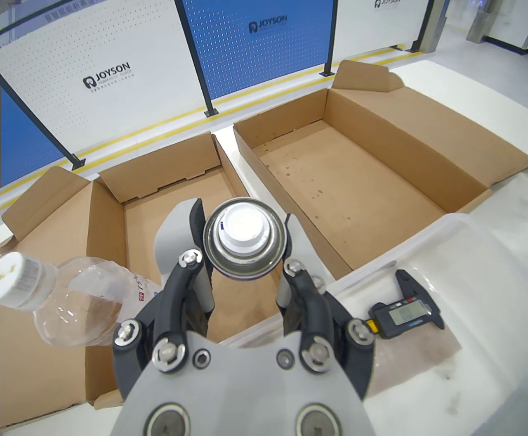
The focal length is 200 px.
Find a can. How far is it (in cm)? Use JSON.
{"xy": [244, 235], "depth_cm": 9.9}
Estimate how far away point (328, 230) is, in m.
0.289
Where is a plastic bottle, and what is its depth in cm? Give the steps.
Position in the image: (77, 302)
Edges: (75, 345), (81, 257)
Span in the image = √((81 - 75)² + (345 - 257)²) = 88 px
Real span ≈ 6.3 cm
Distance from the camera = focal length × real span / span in the image = 200 × 6.3 / 88 = 14.3 cm
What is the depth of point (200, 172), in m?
0.375
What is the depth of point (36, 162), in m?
1.788
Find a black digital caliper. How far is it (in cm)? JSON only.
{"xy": [417, 309], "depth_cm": 20.4}
